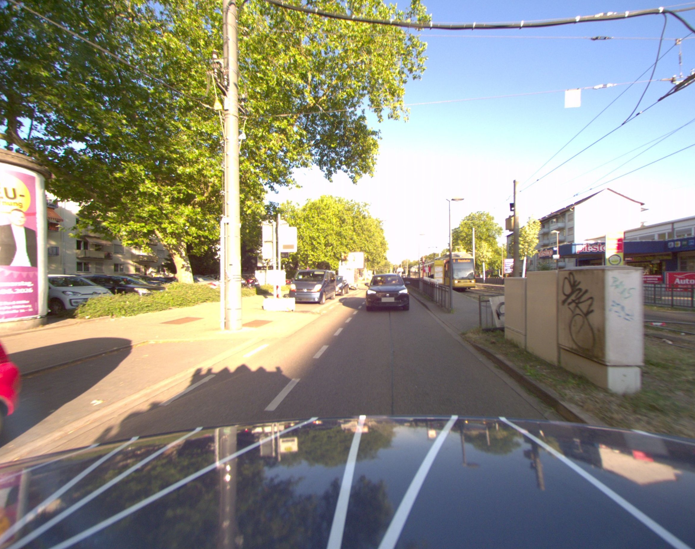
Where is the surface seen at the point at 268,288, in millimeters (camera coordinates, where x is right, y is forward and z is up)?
(-6917, 24732, -1227)

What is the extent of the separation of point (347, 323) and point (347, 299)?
961 cm

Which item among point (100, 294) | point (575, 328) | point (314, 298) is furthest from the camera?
point (314, 298)

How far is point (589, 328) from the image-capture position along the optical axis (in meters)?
3.00

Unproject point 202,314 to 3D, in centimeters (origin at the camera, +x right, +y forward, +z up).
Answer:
(-561, 1098, -156)

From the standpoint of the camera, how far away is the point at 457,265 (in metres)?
22.5

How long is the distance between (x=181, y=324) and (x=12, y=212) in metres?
4.41

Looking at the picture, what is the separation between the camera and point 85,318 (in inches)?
341

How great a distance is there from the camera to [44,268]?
24.2 ft

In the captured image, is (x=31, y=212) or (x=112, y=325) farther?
(x=112, y=325)

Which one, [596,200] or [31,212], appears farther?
[596,200]

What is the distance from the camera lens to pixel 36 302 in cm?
707

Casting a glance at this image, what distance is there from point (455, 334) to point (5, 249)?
1077cm

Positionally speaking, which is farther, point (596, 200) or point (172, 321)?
point (596, 200)

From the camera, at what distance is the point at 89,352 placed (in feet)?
19.2

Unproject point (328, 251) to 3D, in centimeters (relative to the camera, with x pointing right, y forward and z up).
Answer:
(-260, 4017, 342)

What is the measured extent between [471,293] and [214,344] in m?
19.8

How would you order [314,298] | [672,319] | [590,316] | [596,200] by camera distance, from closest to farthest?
[590,316] → [672,319] → [314,298] → [596,200]

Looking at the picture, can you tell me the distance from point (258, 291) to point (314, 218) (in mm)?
24850

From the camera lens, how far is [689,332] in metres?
6.62

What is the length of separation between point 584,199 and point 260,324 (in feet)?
230

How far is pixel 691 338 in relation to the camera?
6.02m

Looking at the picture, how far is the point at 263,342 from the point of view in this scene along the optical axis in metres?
7.15
